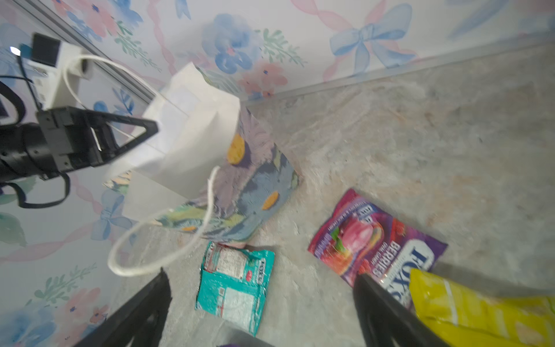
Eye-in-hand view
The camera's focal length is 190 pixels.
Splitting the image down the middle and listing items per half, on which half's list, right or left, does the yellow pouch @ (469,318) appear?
right
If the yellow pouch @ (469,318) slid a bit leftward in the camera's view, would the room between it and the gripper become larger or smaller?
smaller
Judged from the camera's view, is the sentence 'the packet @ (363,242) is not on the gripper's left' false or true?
true
